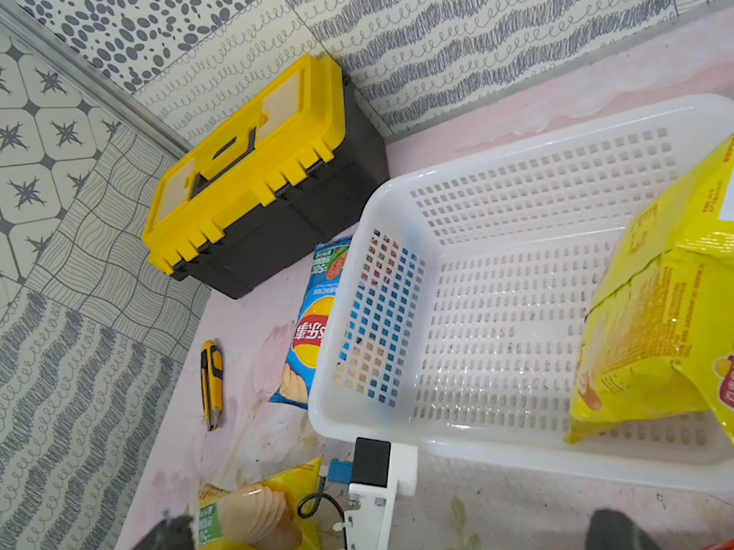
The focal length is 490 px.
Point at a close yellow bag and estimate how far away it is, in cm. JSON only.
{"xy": [701, 311], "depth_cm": 22.9}
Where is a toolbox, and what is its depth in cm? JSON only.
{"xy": [276, 183], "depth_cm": 62.8}
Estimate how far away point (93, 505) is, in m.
0.737
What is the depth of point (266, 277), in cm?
78.7
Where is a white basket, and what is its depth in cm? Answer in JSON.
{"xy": [487, 238], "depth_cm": 53.9}
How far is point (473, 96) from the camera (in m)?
0.722
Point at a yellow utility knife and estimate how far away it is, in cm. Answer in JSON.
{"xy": [213, 366], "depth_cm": 75.0}
